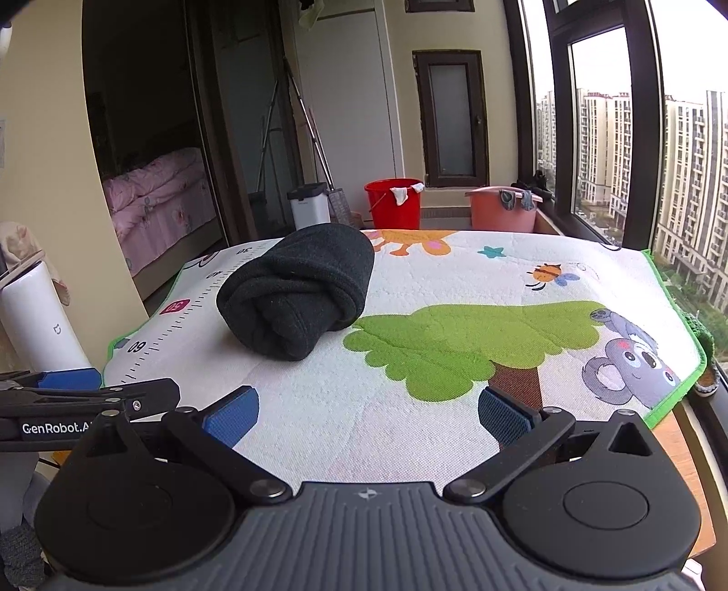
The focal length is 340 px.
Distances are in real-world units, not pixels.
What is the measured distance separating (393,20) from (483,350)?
229.7 centimetres

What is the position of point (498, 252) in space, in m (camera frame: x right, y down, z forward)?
(0.195, -0.084, 0.475)

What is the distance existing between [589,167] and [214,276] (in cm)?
148.1

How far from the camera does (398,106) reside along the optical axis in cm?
192.6

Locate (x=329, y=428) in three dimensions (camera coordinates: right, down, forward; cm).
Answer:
(-2.9, 8.9, 24.5)

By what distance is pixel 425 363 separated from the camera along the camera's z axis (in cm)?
29.2

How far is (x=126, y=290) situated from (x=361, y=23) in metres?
2.066

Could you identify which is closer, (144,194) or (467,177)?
(144,194)

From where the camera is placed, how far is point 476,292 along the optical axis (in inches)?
15.24

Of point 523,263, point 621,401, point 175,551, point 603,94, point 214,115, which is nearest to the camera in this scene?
point 175,551

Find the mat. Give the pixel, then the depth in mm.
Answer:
[410,409], 250 mm

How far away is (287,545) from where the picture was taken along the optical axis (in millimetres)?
42

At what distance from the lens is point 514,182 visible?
2.036 meters

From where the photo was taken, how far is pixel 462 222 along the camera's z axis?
82.94 inches

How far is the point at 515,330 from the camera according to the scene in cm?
31.3

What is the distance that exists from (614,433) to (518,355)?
225 mm

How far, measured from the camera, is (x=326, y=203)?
6.123 ft
